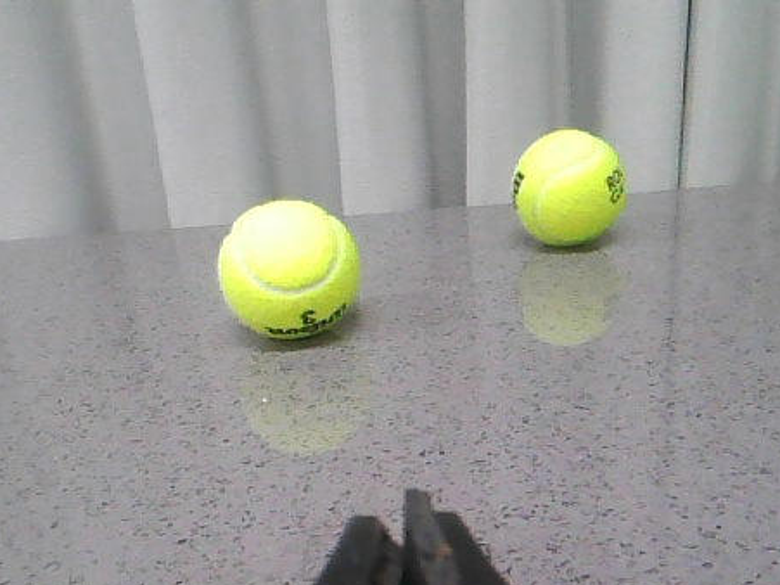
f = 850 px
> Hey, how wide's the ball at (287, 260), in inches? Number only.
2.6
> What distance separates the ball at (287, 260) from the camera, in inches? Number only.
15.3
